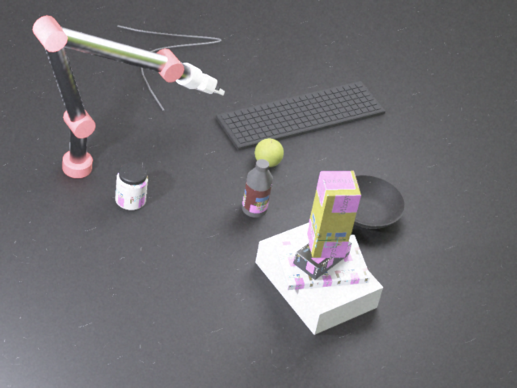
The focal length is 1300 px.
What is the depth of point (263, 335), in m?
2.825
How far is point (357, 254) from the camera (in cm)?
291.6
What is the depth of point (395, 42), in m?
3.649
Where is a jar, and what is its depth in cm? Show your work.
Pixel: (132, 186)
Edges: (129, 208), (134, 162)
Span in pixels = √((134 − 129)² + (208 − 162)²) = 46 px
Actual span ≈ 10.8 cm
Depth = focal length × actual span ÷ span in pixels = 1300 × 10.8 ÷ 46 = 305.2 cm
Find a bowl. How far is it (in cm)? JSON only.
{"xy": [378, 203], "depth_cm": 316.4}
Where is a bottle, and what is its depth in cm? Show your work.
Pixel: (258, 190)
Edges: (245, 185), (270, 190)
Span in pixels = √((270 − 245)² + (190 − 185)²) = 25 px
Actual span ≈ 5.8 cm
Depth = focal length × actual span ÷ span in pixels = 1300 × 5.8 ÷ 25 = 301.6 cm
